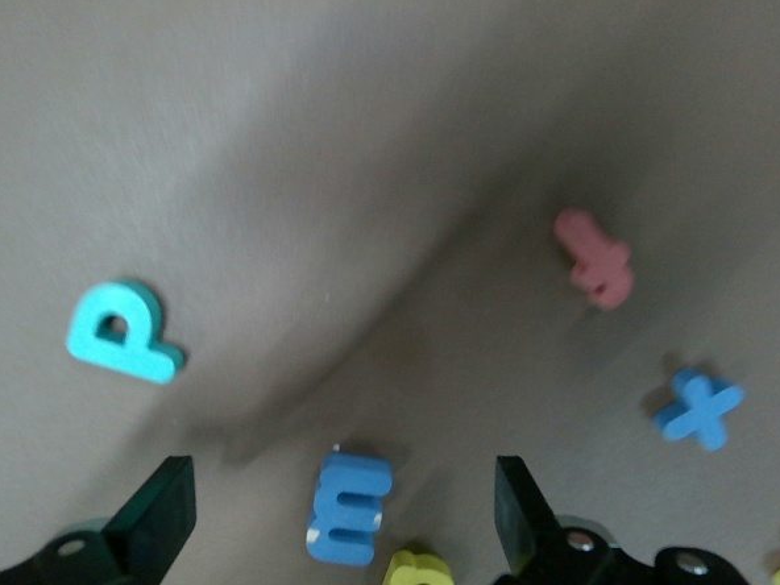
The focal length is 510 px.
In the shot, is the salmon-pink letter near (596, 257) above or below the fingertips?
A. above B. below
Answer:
A
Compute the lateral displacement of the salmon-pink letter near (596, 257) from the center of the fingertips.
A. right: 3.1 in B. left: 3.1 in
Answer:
A
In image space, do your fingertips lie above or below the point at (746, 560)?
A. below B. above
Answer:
B
